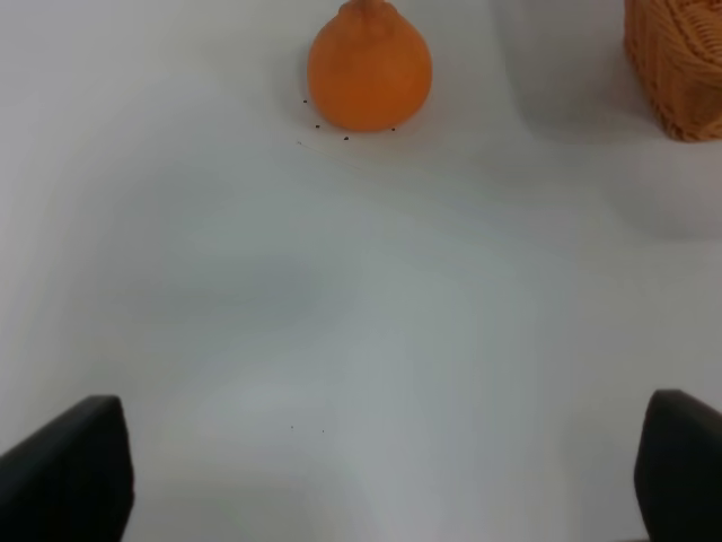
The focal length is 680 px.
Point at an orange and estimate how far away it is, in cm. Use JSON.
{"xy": [368, 69], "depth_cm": 43.4}
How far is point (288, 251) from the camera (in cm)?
43.2
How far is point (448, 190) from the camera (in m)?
0.45
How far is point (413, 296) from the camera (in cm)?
40.8
